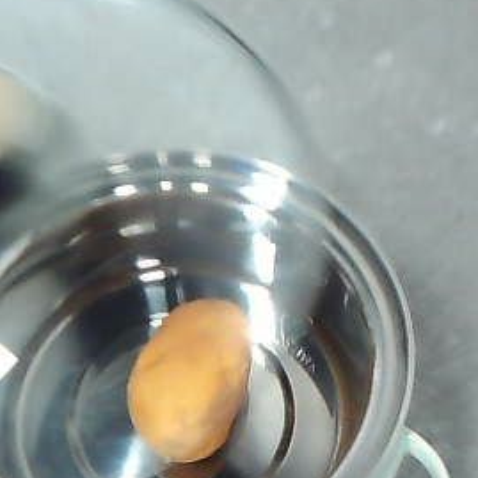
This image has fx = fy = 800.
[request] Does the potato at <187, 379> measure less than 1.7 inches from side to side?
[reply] no
